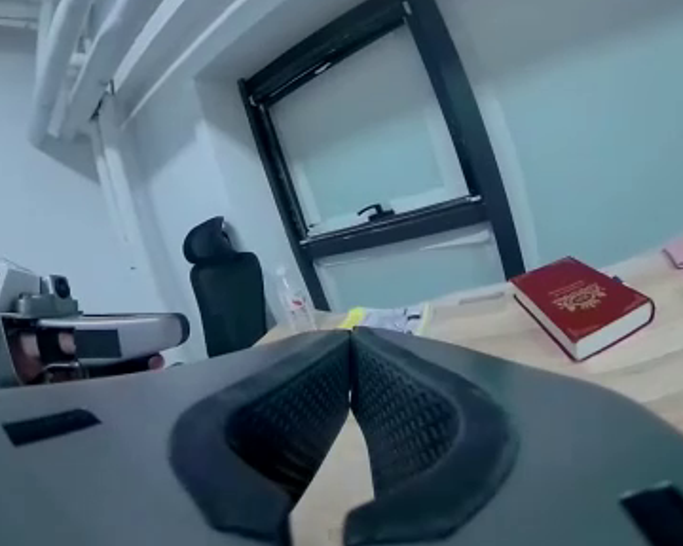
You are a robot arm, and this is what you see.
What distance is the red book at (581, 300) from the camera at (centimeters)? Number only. 46.3
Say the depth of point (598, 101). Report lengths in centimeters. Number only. 64.2
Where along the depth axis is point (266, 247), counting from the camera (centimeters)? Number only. 128.1
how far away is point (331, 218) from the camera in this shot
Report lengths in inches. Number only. 53.6
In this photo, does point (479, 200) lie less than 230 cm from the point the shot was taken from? yep
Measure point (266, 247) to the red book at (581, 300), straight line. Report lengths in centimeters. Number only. 115.5
